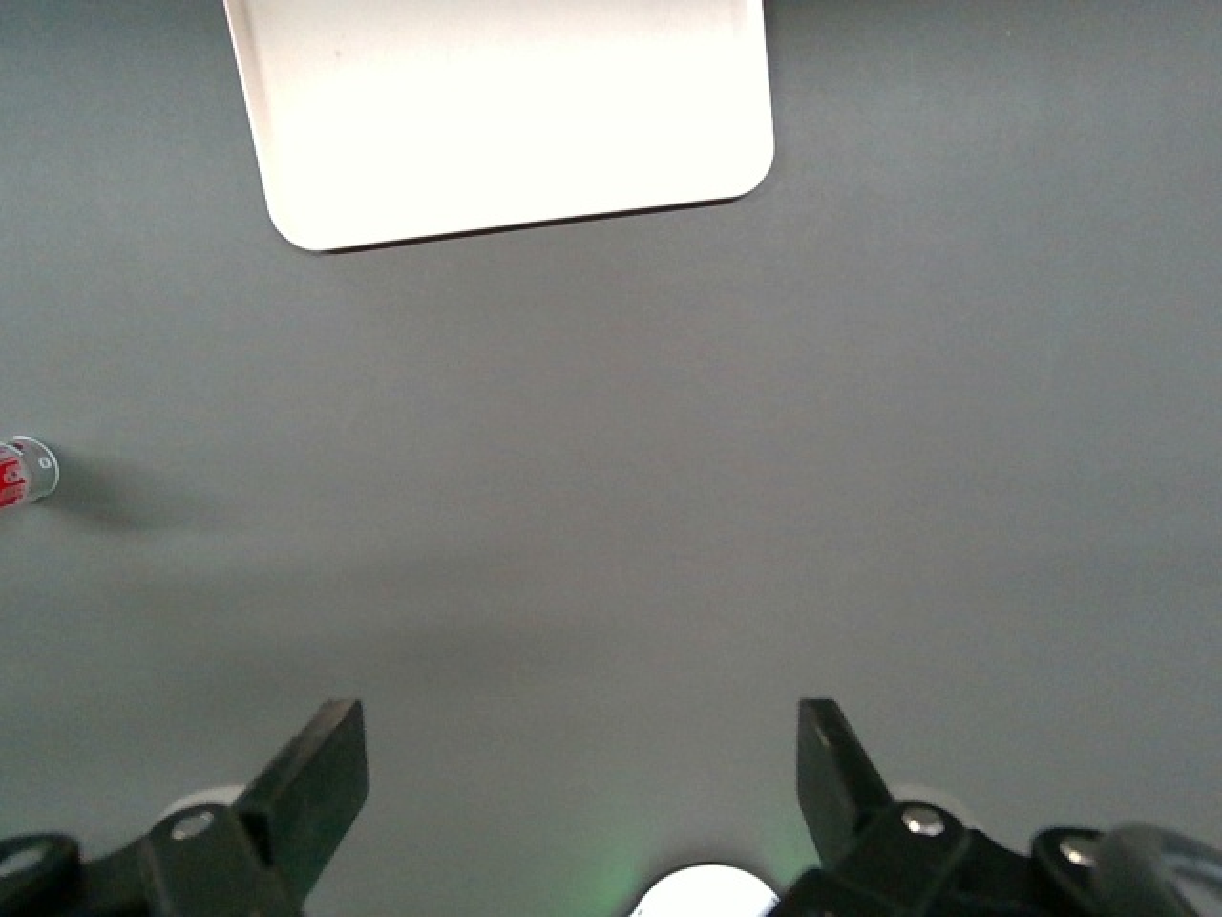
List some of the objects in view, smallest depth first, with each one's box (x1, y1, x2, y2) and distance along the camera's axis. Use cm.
white tray: [225, 0, 773, 250], 53.4 cm
red and silver can: [0, 436, 59, 508], 56.7 cm

